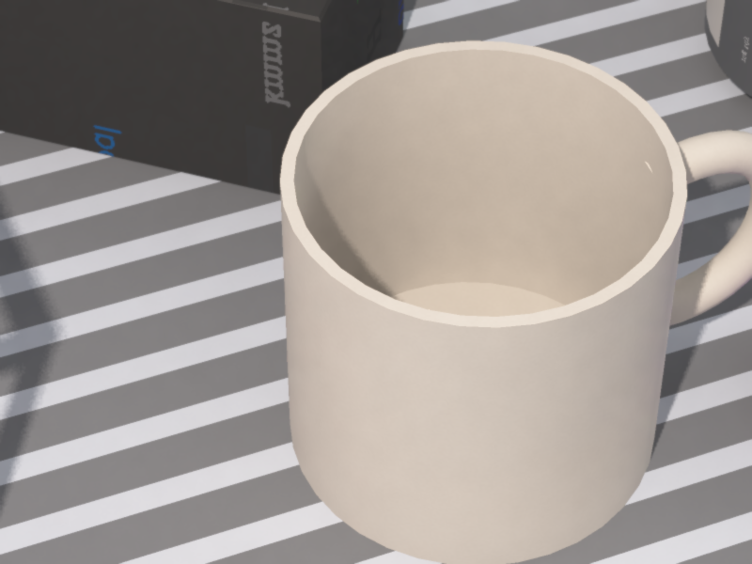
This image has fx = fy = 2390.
> Quick one: depth of the mug at x=487, y=233, in centimetres? No need to be exact.
60 cm
> how far away is the spot at pixel x=319, y=407 from the camera in this shot
Give it in centimetres. No need to be exact.
54 cm
> I'd like the distance from the camera to the spot at pixel x=616, y=175. Give it in centimetres. No need to be exact.
56 cm
